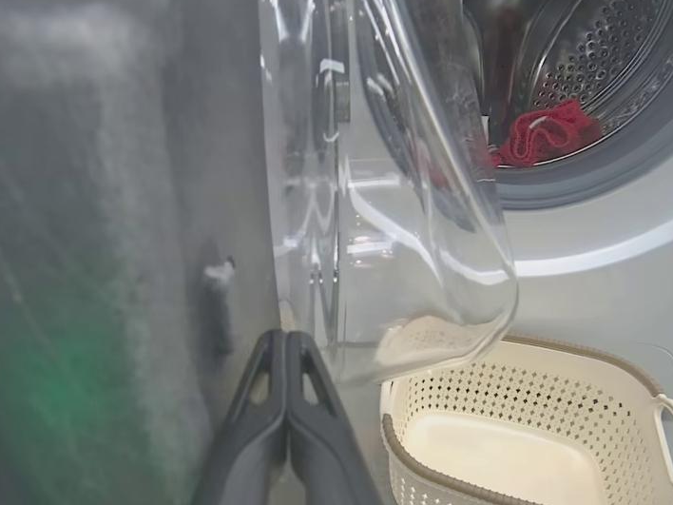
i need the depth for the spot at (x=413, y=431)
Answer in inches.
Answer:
Close to 24.2 inches.
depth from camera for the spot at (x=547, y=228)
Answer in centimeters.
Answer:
53.7 centimeters from the camera.
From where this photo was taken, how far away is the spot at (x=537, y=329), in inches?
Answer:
Estimated at 23.6 inches.
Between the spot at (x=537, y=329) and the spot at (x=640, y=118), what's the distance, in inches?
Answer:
That's roughly 10.0 inches.
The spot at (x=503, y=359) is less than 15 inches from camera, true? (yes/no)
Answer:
no
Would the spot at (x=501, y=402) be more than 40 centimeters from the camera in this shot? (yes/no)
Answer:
yes
